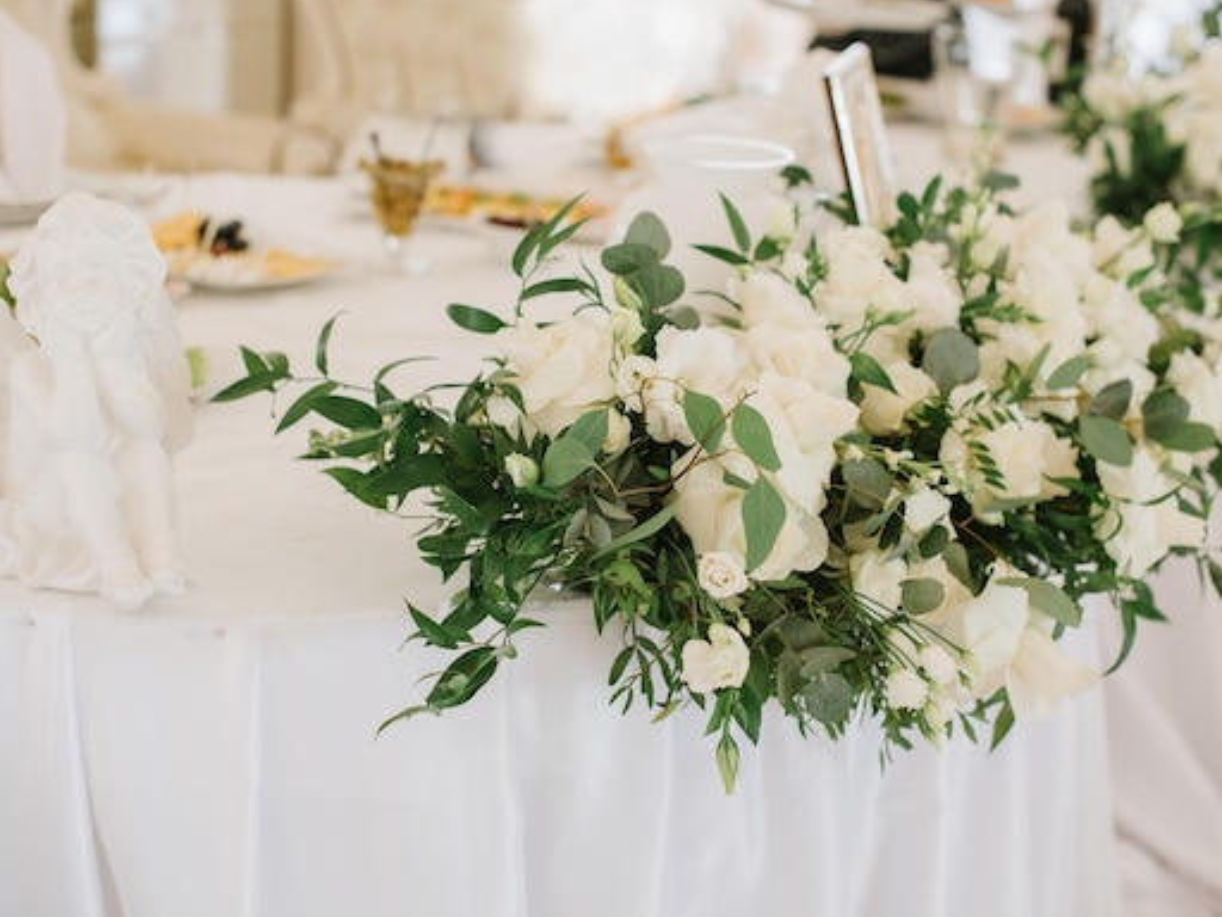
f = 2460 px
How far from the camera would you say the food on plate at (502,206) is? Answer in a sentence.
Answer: From where the picture was taken, the food on plate at (502,206) is about 2.77 m away.
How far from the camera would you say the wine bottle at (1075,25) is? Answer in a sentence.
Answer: From where the picture was taken, the wine bottle at (1075,25) is about 3.84 m away.
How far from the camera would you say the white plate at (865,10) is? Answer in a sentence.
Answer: From where the picture was taken, the white plate at (865,10) is about 3.50 m away.
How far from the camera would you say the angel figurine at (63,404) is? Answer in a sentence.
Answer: From where the picture was taken, the angel figurine at (63,404) is about 1.75 m away.
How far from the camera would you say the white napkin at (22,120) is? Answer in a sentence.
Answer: From where the picture was taken, the white napkin at (22,120) is about 2.57 m away.
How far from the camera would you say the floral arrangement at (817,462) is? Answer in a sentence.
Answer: From where the picture was taken, the floral arrangement at (817,462) is about 1.73 m away.
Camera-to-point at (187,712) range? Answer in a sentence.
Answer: From the lens, the point at (187,712) is about 1.80 m away.
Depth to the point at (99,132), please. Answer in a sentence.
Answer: Measured from the camera, the point at (99,132) is 3.90 m away.
